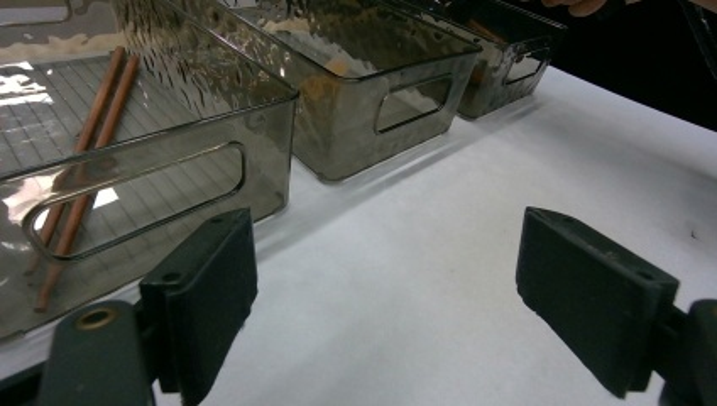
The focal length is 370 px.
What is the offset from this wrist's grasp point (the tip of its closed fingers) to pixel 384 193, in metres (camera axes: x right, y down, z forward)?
(0.009, -0.014, 0.143)

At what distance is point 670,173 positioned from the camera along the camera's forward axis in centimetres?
35.4

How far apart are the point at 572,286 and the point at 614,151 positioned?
0.365 metres

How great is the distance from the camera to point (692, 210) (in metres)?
0.310

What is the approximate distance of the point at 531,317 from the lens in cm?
20.0

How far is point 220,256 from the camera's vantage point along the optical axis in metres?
0.078

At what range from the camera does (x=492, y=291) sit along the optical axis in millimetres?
209

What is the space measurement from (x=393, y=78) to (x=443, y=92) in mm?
99

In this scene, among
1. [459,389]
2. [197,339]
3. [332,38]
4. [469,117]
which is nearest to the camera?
[197,339]

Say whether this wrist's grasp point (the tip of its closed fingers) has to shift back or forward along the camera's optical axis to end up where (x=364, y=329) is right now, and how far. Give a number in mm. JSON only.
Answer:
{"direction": "forward", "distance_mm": 65}

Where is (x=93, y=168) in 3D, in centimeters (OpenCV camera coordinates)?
(-9.3, -1.2, 12.8)

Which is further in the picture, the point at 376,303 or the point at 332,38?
the point at 332,38

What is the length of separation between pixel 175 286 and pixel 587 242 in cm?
8.2

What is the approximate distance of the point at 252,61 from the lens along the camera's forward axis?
200 mm

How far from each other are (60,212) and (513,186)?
0.295m

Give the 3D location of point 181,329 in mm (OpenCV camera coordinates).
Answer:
(-31, 22, 64)

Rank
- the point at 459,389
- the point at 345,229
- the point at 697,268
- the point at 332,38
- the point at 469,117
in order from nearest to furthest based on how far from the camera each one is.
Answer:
the point at 459,389, the point at 345,229, the point at 697,268, the point at 469,117, the point at 332,38

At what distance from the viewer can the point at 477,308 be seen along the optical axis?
0.649ft

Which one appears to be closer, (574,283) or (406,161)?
(574,283)

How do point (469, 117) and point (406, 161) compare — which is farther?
point (469, 117)

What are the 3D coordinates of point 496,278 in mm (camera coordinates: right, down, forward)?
(81, 44, 216)

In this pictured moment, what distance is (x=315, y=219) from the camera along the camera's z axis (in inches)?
8.94

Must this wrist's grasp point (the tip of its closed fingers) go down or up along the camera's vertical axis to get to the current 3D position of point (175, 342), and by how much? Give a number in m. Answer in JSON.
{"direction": "down", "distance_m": 0.017}

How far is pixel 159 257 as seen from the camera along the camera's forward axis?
0.174 meters

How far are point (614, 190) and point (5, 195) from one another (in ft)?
1.266

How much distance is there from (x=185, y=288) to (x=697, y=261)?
33.6 centimetres

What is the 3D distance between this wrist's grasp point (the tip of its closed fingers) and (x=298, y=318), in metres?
0.088
